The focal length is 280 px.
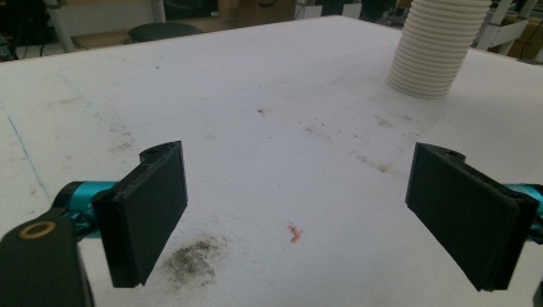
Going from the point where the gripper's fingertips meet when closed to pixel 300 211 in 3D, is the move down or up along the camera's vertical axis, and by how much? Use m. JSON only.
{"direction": "down", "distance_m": 0.027}

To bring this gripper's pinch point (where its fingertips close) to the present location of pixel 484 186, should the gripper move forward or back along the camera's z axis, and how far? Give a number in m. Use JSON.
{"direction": "back", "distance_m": 0.046}

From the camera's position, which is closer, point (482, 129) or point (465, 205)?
point (465, 205)

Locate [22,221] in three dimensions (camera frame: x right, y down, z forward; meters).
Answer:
(-0.131, 0.036, 0.145)

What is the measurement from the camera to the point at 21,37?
1.408m

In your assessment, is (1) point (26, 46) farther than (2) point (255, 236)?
Yes

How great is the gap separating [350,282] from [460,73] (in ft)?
1.365

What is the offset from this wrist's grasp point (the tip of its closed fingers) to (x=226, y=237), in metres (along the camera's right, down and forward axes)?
(-0.034, 0.037, 0.034)

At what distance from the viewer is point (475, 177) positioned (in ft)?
0.236

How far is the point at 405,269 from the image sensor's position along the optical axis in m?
0.141

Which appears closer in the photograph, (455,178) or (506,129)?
(455,178)

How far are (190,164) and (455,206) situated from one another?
0.160 meters

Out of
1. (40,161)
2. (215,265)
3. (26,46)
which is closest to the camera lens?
(215,265)

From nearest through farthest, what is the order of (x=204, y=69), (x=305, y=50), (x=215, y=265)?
(x=215, y=265), (x=204, y=69), (x=305, y=50)

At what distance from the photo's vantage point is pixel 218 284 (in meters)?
0.126

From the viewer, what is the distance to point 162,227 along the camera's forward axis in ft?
0.263

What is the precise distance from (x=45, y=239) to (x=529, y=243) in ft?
0.745

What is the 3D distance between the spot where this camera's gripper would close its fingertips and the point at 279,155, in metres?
0.098

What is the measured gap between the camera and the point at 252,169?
19.5 cm

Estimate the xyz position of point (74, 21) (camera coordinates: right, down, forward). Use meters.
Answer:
(-0.924, -0.623, 1.294)

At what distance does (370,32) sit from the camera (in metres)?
0.607

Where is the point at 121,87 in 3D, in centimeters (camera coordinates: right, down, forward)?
(-15.4, -6.8, 28.4)

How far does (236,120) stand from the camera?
24.7cm

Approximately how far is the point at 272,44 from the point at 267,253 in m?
0.394

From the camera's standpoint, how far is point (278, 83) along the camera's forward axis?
323 mm

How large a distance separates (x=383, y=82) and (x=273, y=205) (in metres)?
0.263

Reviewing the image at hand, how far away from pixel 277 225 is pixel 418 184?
0.271ft
